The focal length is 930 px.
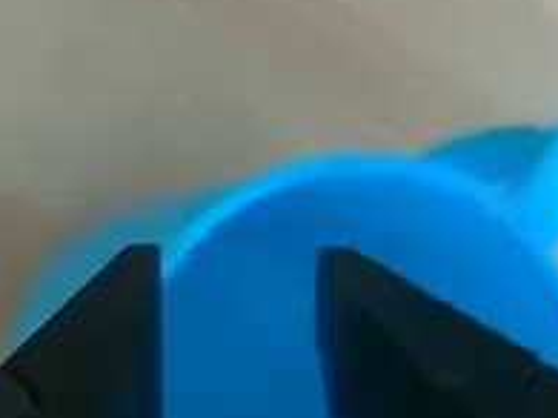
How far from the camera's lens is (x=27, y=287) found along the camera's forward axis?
20.5cm

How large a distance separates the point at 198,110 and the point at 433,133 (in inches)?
2.66

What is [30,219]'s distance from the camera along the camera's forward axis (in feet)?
0.675

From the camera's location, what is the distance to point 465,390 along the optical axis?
0.077m

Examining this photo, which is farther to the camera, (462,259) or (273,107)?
(273,107)

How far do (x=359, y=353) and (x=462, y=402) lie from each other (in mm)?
22

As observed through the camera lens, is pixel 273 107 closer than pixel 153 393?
No

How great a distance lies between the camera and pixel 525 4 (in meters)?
0.272

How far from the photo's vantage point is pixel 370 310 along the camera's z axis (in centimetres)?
9.2

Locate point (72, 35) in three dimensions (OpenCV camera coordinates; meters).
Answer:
(-0.048, -0.040, 0.212)

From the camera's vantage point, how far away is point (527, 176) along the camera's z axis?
152mm

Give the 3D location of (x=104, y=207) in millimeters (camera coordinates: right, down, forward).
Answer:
(-40, 0, 214)

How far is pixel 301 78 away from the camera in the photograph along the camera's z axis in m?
0.238

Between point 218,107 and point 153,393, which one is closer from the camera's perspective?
point 153,393

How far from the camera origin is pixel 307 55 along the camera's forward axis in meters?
0.239

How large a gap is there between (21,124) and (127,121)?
0.082ft

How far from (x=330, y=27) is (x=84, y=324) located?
0.173 meters
